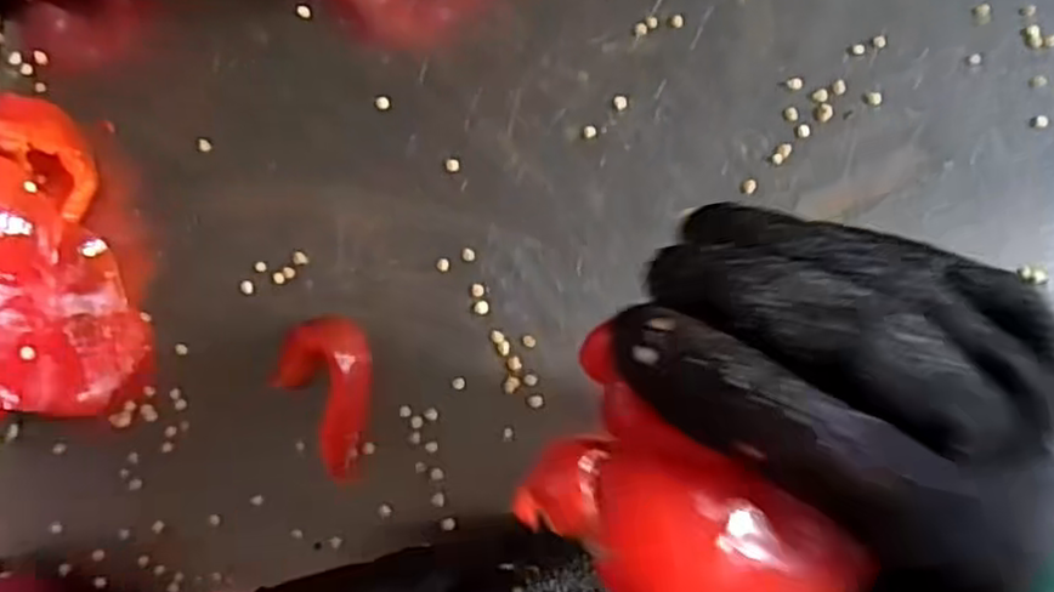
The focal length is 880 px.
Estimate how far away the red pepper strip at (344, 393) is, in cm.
34.9
